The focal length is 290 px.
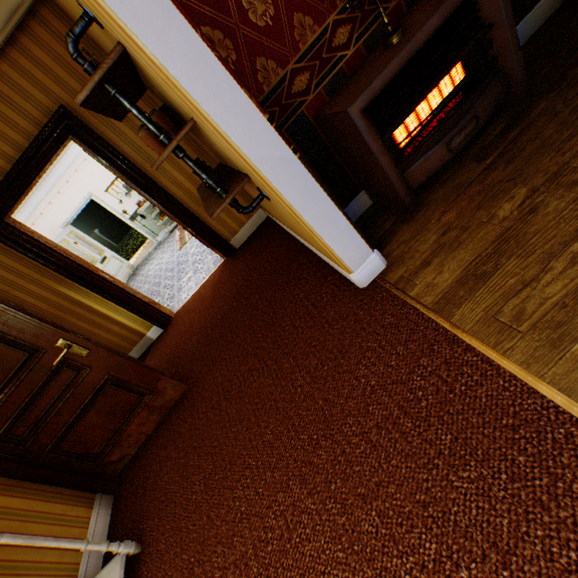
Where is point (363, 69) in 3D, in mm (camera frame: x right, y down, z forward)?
(513, -1507, 1989)

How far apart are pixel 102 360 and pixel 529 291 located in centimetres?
310

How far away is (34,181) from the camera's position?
10.6 feet

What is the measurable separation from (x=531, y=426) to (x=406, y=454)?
0.50 metres

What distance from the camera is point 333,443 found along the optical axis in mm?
1587

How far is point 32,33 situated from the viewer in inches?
108

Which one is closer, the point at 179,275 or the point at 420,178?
the point at 420,178

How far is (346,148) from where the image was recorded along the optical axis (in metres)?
2.16

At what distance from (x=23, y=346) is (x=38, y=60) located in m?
2.76

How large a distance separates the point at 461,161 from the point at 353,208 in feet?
2.83

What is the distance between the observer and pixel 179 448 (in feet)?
8.21

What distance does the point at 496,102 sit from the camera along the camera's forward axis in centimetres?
208

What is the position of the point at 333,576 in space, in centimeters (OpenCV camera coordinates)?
(19, 124, 125)

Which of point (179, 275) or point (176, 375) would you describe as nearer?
point (176, 375)

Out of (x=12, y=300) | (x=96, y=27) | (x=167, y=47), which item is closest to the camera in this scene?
(x=167, y=47)

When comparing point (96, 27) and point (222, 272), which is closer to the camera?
point (96, 27)

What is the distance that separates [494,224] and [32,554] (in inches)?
151

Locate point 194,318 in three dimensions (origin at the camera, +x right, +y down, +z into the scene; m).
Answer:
(-1.28, 0.40, 3.92)

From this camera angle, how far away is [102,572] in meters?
2.06

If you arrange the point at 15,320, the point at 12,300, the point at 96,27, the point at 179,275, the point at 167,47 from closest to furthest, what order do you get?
the point at 167,47 < the point at 96,27 < the point at 15,320 < the point at 12,300 < the point at 179,275

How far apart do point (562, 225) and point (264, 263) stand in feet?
8.52

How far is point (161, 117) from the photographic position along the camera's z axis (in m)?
2.12

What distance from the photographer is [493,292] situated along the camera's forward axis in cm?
147
